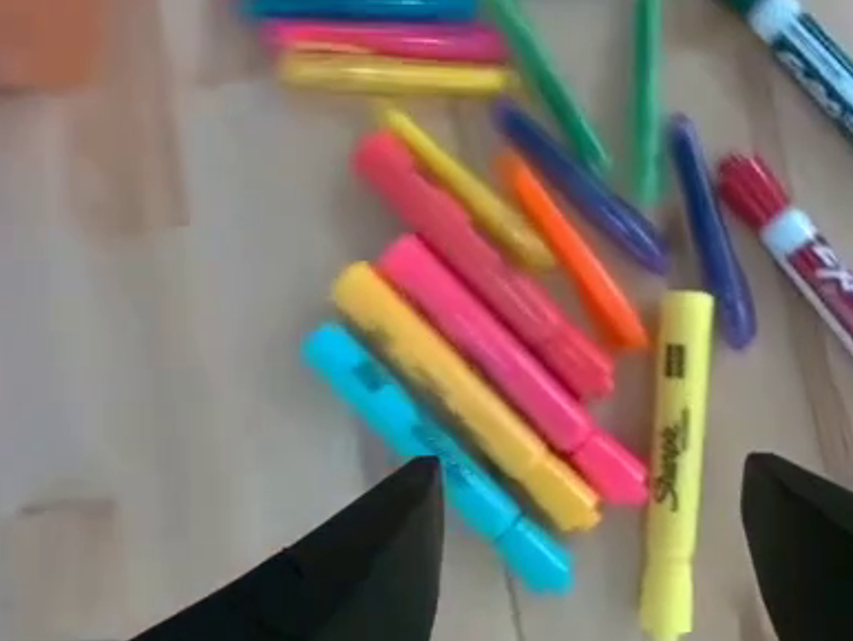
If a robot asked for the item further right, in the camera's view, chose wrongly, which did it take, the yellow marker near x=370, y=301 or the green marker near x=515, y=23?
the yellow marker
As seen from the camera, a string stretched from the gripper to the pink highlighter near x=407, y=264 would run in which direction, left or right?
left
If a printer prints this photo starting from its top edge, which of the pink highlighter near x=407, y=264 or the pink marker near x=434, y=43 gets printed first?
the pink marker
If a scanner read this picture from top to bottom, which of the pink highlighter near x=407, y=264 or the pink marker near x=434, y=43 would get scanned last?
the pink highlighter
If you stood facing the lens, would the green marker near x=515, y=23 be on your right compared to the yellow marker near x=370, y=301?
no
